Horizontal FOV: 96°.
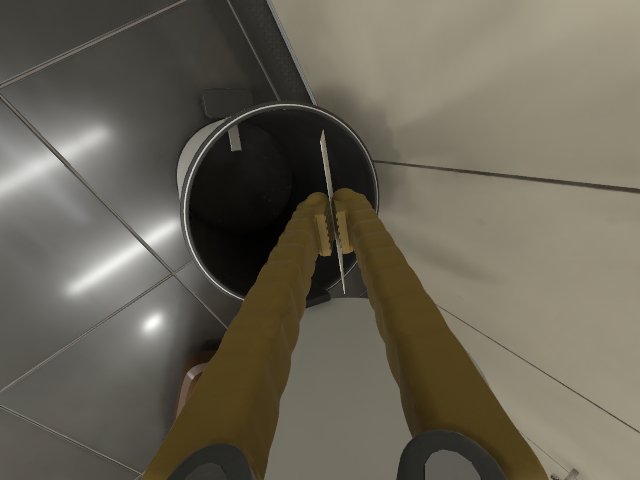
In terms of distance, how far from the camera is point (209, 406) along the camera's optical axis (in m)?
0.074

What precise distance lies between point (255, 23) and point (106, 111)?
323 mm

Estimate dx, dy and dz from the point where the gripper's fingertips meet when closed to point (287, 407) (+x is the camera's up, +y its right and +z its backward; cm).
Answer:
(-16.6, -3.9, -2.2)

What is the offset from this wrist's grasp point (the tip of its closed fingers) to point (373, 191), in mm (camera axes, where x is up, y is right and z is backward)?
(47, 61, -157)

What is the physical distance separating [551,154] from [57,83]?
68.6 cm

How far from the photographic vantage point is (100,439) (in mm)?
680

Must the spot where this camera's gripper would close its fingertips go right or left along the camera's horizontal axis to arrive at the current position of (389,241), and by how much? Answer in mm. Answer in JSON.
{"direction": "right", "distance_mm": 24}

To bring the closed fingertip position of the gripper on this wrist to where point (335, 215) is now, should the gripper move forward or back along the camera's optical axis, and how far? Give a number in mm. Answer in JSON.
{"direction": "back", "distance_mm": 25}

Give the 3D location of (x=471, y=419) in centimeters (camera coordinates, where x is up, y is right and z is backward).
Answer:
(-3.8, 3.2, -6.1)

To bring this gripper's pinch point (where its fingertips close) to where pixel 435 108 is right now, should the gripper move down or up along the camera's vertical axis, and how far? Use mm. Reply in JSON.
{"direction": "up", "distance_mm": 121}

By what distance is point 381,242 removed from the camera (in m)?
0.145

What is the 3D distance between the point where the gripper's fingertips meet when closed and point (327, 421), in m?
0.170

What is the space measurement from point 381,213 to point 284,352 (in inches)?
19.19

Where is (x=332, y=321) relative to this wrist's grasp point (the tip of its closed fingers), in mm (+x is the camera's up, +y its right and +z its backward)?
(-118, 4, -121)

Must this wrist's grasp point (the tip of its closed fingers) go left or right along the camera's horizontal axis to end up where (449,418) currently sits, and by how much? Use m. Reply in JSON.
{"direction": "right", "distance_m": 0.017}

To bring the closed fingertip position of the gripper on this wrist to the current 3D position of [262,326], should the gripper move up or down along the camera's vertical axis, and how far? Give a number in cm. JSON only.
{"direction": "down", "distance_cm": 4.8}

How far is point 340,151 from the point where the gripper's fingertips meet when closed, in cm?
21.1

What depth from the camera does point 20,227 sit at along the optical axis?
19.86 inches

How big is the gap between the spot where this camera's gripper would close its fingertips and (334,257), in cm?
21.7

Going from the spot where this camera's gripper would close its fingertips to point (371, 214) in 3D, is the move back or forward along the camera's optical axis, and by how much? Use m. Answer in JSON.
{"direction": "back", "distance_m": 0.049}
